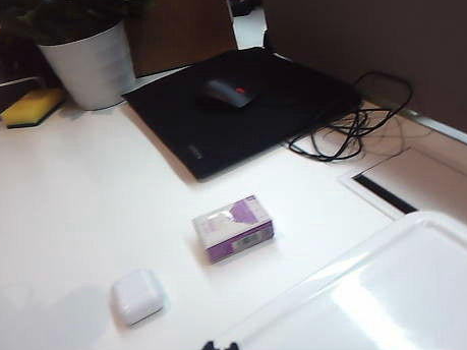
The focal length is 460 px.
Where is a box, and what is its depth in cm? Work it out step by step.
Location: (234, 228)
Endpoints: (201, 242), (268, 214)
Size in pixels = √((268 − 201)² + (242 − 214)²) = 73 px
Real size ≈ 7.5 cm
Depth = focal length × real size / size in pixels = 460 × 7.5 / 73 = 47.3 cm
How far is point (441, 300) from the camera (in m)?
0.204
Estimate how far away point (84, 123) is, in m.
0.837
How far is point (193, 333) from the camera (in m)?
0.411
